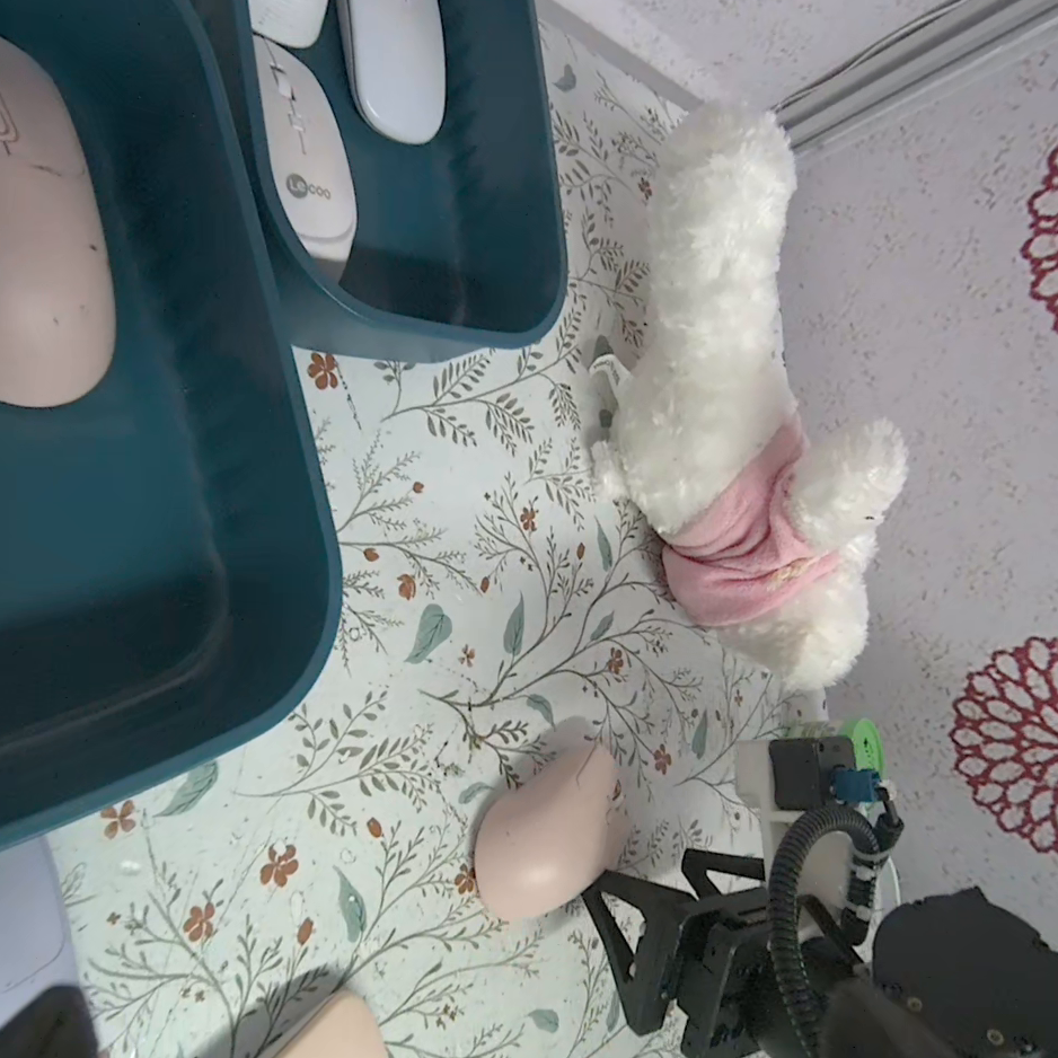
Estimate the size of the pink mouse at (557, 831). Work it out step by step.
Real size ≈ 8.7 cm
Endpoints: (478, 889), (611, 794)
Apparent size = √((611 - 478)² + (889 - 794)²) = 163 px
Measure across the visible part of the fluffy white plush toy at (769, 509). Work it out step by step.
Real size ≈ 27.4 cm
Endpoints: (651, 202), (835, 680)
Apparent size = √((835 - 651)² + (680 - 202)²) = 512 px
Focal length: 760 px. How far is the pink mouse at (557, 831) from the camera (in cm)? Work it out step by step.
Depth = focal length × real size / apparent size = 760 × 8.7 / 163 = 40.6 cm
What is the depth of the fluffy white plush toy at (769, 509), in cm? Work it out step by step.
Depth = focal length × real size / apparent size = 760 × 27.4 / 512 = 40.7 cm
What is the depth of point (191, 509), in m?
0.295
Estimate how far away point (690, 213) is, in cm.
38.1
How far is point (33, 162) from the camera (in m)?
0.240
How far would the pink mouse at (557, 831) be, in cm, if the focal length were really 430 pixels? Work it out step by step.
Depth = focal length × real size / apparent size = 430 × 8.7 / 163 = 23.0 cm
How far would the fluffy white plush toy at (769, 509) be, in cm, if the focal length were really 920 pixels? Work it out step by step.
Depth = focal length × real size / apparent size = 920 × 27.4 / 512 = 49.2 cm
